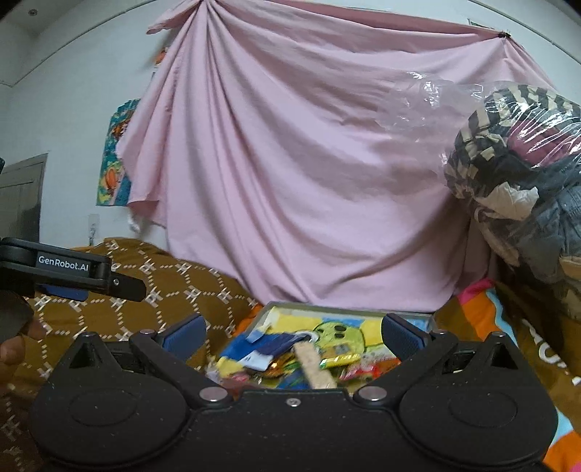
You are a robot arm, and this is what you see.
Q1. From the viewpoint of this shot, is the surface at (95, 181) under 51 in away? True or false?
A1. True.

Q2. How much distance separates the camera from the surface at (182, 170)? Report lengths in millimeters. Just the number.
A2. 625

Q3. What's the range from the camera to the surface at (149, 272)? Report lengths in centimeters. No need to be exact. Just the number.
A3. 48

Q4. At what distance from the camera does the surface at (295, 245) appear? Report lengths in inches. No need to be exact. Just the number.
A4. 24

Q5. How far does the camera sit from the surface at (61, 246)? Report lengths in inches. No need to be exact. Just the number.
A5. 32

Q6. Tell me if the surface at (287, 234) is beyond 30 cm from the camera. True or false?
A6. True.

